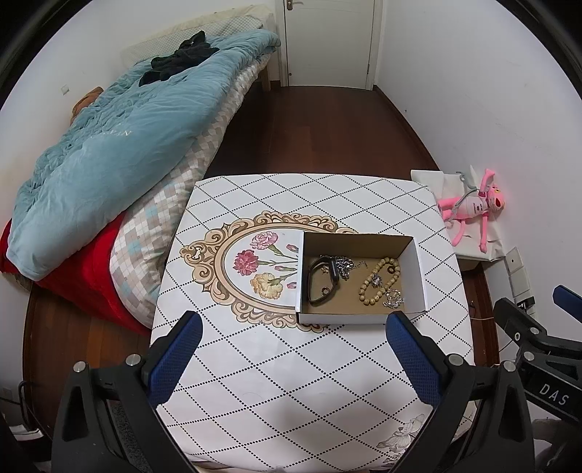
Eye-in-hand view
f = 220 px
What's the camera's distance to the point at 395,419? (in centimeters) 23.4
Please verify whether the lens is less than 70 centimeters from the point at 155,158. Yes
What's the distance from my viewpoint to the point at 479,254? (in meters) 0.626
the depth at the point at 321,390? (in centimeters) 27.1
